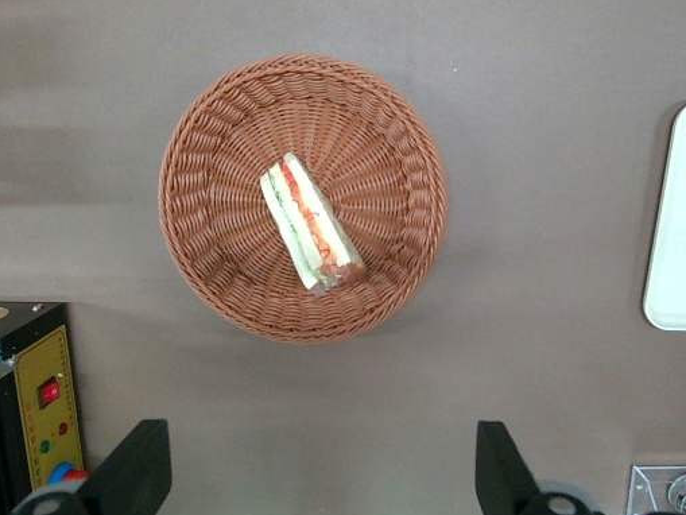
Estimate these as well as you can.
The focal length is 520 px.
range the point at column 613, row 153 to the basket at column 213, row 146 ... 43.6 cm
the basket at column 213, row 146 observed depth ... 56.1 cm
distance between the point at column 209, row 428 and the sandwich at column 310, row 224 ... 31.9 cm
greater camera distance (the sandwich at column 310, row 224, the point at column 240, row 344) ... the point at column 240, row 344
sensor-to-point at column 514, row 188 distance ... 57.5 cm
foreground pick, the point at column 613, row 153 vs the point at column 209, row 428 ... the point at column 613, row 153
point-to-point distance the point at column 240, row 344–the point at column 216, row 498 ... 21.7 cm
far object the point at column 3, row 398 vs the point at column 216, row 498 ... the point at column 216, row 498
